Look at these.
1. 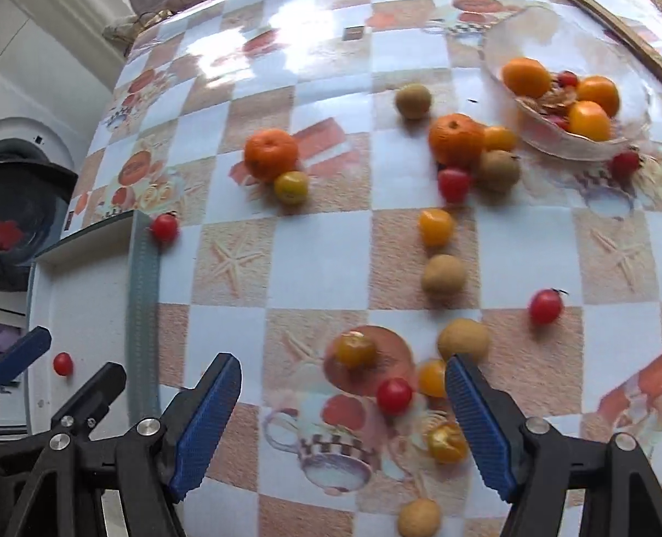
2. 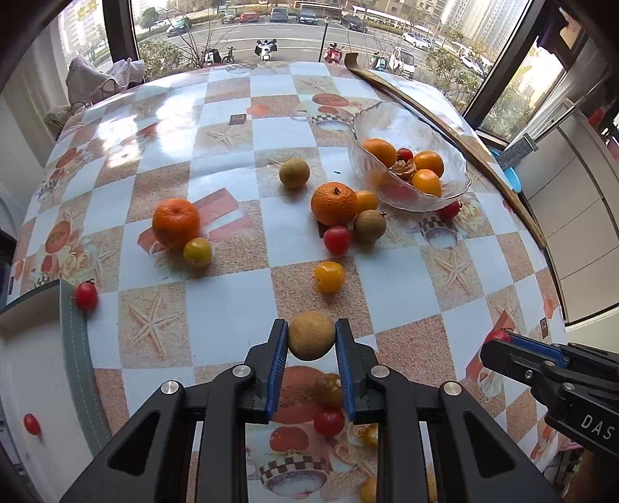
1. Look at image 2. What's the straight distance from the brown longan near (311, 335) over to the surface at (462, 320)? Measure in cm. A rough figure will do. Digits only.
16
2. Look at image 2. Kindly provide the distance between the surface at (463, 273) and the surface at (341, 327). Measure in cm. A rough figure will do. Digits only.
16
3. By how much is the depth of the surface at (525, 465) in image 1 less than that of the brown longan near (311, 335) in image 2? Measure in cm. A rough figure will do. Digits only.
5
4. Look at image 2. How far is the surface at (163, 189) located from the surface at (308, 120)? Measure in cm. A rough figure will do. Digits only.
18
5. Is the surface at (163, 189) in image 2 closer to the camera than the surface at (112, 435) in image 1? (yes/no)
Yes
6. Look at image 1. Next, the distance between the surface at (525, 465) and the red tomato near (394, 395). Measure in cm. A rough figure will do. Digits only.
11
